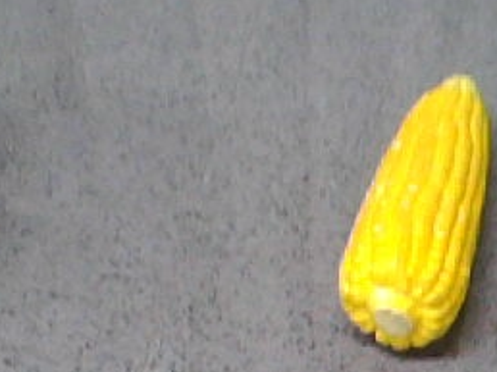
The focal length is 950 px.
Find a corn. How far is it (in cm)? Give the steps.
Pixel: (411, 245)
Endpoints: (368, 191), (478, 228)
Size in pixels = √((478 − 368)² + (228 − 191)²) = 116 px
True size ≈ 4.9 cm
Depth = focal length × true size / size in pixels = 950 × 4.9 / 116 = 40.1 cm
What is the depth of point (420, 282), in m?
0.364
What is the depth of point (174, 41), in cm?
56.9
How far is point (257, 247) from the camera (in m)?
0.439
